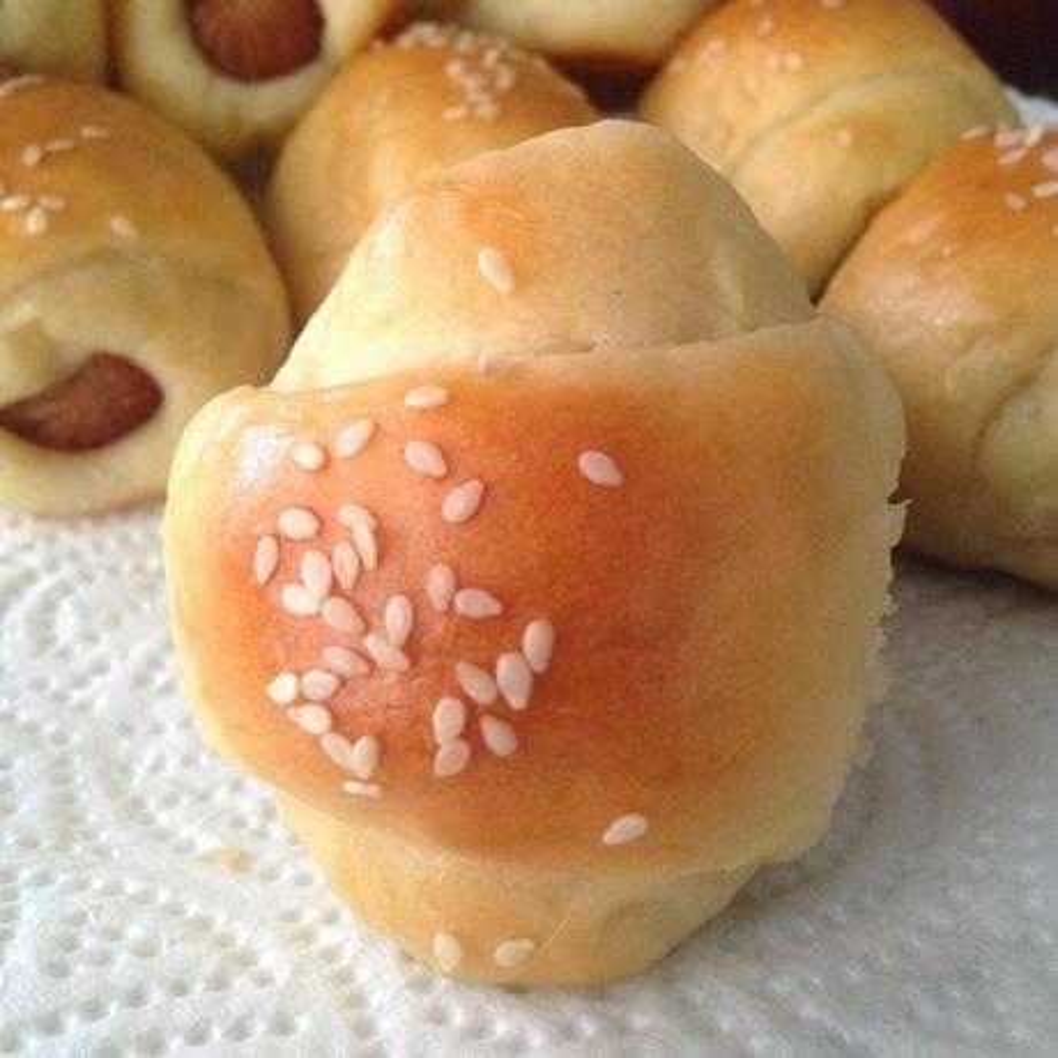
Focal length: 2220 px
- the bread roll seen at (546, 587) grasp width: 5.4 centimeters
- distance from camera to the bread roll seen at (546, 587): 16.1 centimeters
